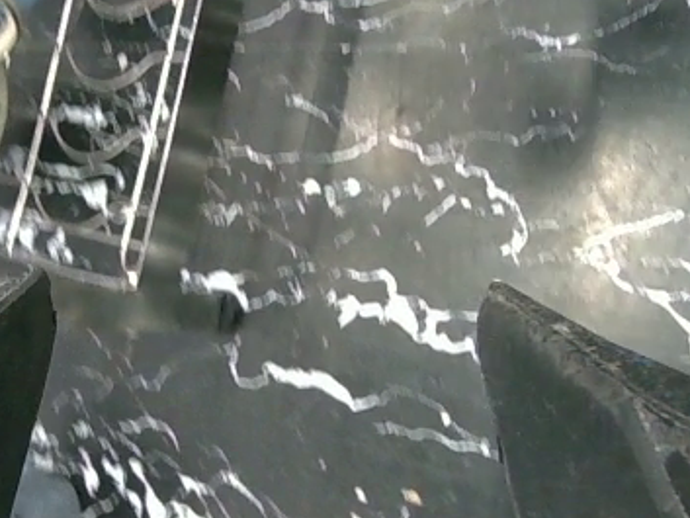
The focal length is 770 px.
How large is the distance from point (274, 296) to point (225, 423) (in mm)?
69

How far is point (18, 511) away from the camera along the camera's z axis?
0.38 metres

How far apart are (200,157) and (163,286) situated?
72mm

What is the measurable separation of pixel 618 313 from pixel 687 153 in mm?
66

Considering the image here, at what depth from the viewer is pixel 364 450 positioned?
35.0cm

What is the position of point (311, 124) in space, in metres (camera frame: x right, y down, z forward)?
(-0.017, -0.066, 0.375)

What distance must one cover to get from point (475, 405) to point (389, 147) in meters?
0.12

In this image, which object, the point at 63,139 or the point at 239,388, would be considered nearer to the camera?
the point at 239,388

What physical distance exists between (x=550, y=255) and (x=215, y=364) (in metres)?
0.17

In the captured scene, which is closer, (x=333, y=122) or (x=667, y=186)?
(x=667, y=186)

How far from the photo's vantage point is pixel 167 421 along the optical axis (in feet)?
1.31

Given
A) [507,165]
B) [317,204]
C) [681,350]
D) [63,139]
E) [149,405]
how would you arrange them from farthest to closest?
[63,139] > [149,405] > [317,204] > [507,165] > [681,350]

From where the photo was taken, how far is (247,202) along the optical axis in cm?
38.8

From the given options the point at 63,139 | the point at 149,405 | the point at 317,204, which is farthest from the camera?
the point at 63,139

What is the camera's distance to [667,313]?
0.30 metres

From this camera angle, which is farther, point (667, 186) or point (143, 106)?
point (143, 106)

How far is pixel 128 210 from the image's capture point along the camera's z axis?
424mm

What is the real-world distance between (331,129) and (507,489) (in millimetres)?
177

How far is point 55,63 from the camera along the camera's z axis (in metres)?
0.46

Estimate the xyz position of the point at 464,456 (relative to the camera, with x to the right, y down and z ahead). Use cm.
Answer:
(4.9, 8.2, 33.1)

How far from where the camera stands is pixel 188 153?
40.8 cm

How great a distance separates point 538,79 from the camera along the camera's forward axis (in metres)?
0.33

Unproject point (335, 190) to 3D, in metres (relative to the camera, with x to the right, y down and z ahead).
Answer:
(-0.005, -0.033, 0.366)
